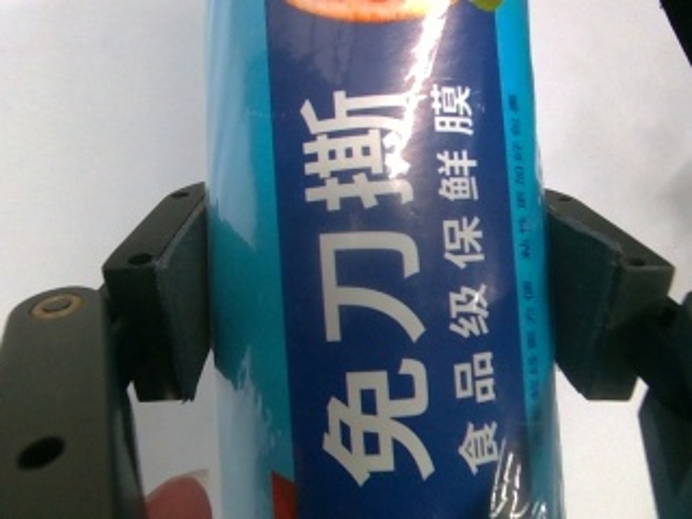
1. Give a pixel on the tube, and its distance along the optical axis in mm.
column 392, row 269, 73 millimetres
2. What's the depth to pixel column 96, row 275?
156 millimetres
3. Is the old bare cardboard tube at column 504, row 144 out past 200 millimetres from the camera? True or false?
not in this picture
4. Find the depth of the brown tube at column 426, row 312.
not in frame
